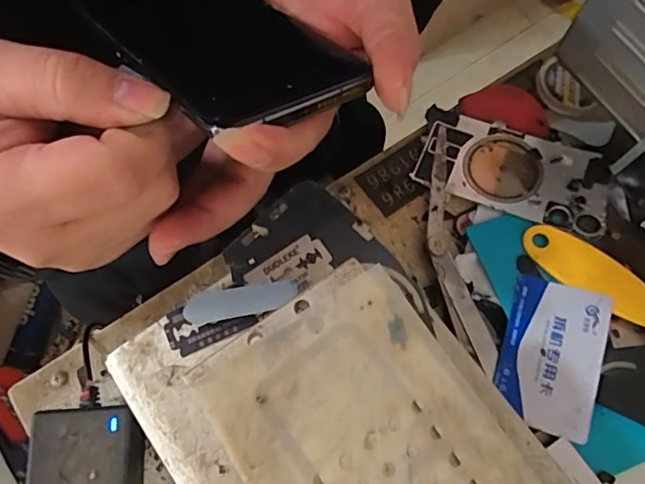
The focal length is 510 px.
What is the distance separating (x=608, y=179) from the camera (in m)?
0.332

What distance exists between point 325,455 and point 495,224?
211mm

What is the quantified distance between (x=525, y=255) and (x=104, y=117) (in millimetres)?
249

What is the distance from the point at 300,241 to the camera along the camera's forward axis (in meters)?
0.243

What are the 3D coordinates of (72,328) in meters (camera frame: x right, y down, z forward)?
(-0.614, 0.214, 1.258)

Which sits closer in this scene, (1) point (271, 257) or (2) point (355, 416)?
(2) point (355, 416)

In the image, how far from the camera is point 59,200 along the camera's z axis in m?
0.163

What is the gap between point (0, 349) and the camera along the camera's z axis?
3.968 ft

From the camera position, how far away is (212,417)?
0.168m

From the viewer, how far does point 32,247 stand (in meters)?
0.179

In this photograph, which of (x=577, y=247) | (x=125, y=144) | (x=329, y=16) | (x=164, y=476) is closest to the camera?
(x=125, y=144)

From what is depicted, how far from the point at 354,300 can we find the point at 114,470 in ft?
0.522

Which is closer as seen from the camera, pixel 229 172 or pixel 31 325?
pixel 229 172

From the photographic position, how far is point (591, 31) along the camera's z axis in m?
0.291

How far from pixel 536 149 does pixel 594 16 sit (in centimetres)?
8.9

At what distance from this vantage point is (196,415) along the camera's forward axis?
21.7cm

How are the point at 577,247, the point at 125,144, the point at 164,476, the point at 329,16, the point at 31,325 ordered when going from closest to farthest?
the point at 125,144 < the point at 329,16 < the point at 164,476 < the point at 577,247 < the point at 31,325

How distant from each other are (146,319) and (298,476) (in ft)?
0.581

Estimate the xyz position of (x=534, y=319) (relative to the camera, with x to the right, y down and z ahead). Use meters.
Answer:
(0.126, 0.046, 0.299)

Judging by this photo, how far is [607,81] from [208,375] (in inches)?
10.96

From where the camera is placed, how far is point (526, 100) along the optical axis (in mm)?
371

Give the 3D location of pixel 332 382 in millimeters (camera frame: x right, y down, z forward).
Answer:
(4, 48, 175)
